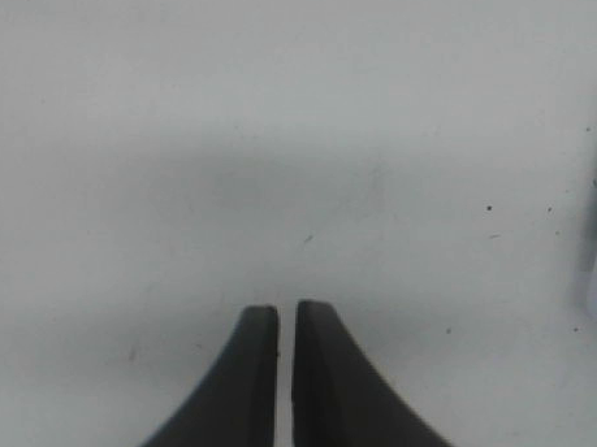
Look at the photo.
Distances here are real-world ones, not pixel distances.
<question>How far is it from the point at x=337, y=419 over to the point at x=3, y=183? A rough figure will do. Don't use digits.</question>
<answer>One hundred eighty-two millimetres</answer>
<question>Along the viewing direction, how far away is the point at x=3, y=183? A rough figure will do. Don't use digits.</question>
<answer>Two hundred twenty-four millimetres</answer>
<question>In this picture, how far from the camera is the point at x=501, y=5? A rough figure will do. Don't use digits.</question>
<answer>Two hundred forty millimetres</answer>
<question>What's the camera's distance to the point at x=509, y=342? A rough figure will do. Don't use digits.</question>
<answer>Two hundred ninety-one millimetres</answer>
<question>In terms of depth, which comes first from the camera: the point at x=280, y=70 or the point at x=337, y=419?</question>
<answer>The point at x=337, y=419</answer>
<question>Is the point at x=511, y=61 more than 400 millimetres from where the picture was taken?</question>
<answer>No</answer>
